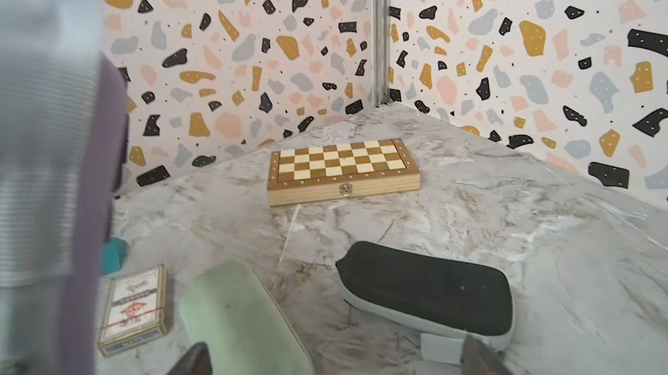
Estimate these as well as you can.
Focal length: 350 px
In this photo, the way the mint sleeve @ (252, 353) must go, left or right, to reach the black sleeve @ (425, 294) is right.
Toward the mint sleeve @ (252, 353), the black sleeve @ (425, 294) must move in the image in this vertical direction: down.
